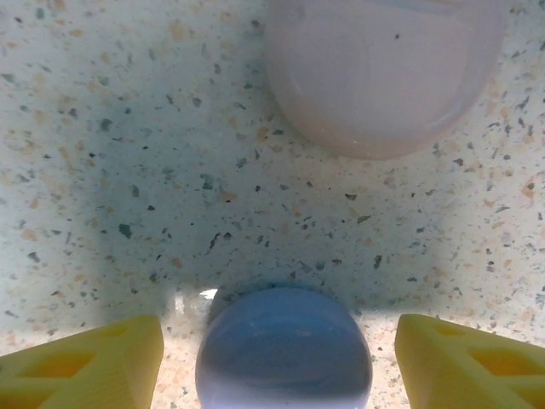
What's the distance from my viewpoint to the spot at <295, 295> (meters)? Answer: Depth: 0.090m.
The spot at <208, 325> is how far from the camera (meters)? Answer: The depth is 0.102m.
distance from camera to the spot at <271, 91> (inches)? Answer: I'd say 3.3in.
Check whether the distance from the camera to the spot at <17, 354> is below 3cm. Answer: no
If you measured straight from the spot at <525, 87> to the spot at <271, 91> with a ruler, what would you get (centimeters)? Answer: Roughly 6.6cm in a straight line.
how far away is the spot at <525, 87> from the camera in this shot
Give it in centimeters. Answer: Somewhere near 8.6cm.
